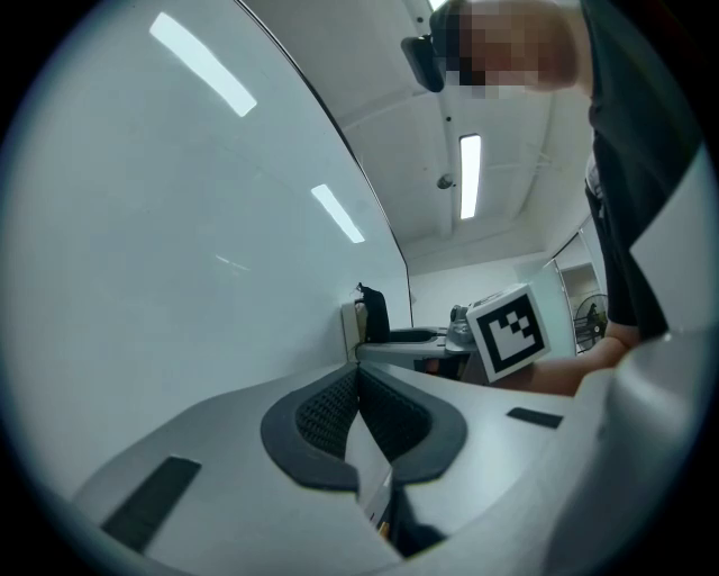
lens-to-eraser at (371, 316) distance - 7.7 inches.
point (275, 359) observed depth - 4.6 inches.
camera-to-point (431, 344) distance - 6.3 inches.
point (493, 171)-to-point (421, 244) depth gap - 65.8 inches.
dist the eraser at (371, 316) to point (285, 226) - 5.3 inches.
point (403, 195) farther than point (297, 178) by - 96.8 inches.
